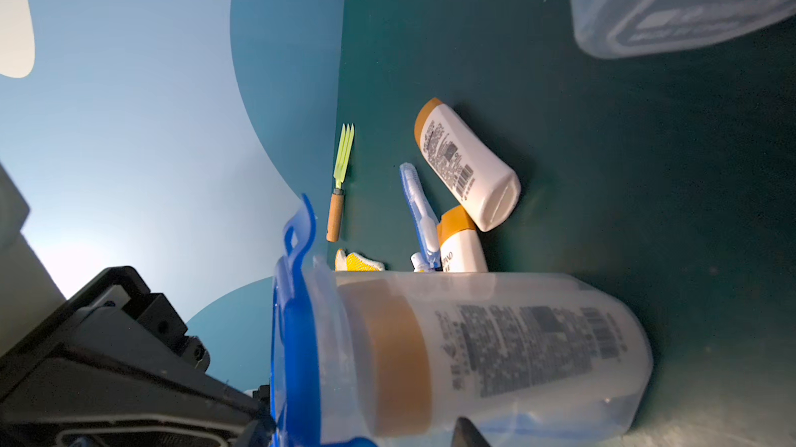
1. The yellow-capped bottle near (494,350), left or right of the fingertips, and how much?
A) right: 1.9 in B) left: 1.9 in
A
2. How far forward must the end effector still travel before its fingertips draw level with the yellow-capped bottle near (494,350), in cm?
2.8 cm.
